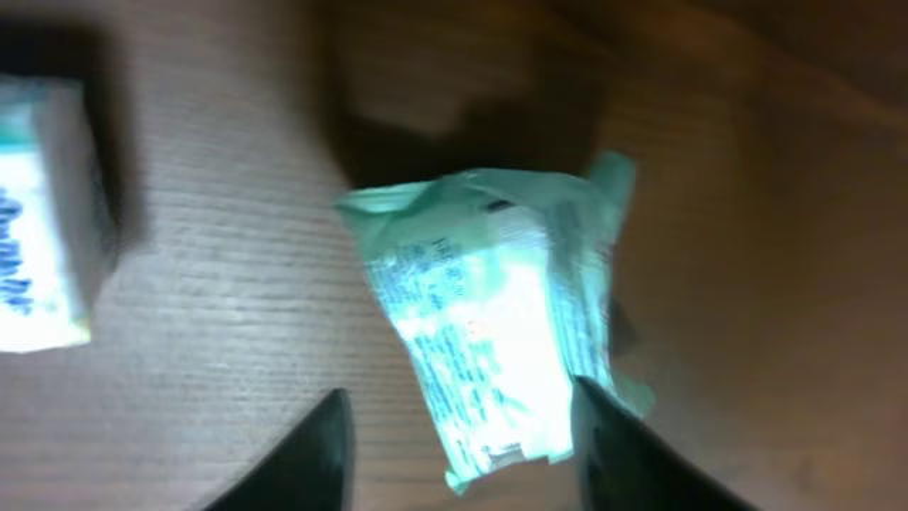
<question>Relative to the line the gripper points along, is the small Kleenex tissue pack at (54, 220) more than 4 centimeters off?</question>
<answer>yes</answer>
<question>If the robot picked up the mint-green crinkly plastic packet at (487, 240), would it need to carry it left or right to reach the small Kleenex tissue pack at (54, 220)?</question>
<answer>left</answer>
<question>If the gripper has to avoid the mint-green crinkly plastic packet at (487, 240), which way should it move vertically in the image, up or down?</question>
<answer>down</answer>
